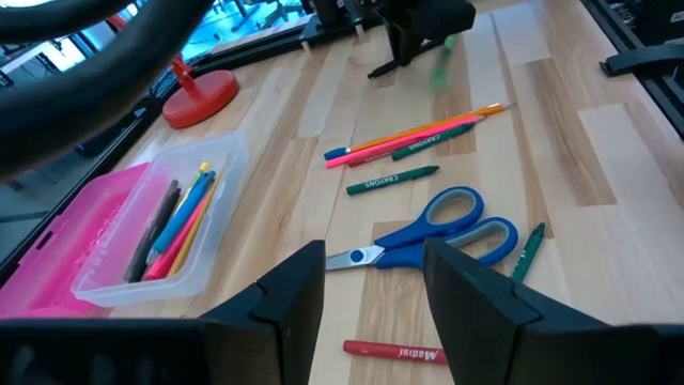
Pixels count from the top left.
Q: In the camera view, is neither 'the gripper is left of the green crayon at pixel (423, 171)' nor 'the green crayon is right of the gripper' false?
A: yes
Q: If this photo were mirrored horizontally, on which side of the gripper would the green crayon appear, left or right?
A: left
